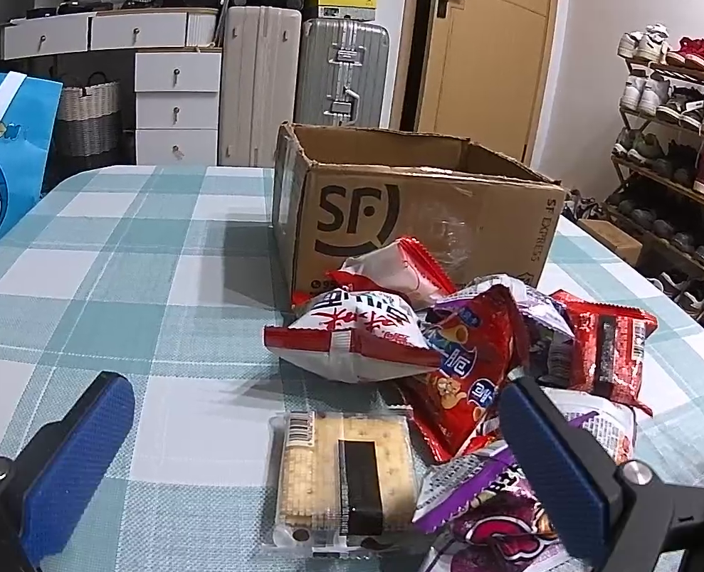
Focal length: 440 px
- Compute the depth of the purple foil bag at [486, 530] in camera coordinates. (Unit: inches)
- approximately 5.8 in
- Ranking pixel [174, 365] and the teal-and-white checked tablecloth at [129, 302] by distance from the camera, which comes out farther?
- the teal-and-white checked tablecloth at [129, 302]
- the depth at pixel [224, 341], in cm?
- approximately 32.1 cm
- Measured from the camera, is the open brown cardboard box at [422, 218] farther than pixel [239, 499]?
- yes
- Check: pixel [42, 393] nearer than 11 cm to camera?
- no
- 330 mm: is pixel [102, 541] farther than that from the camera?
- no
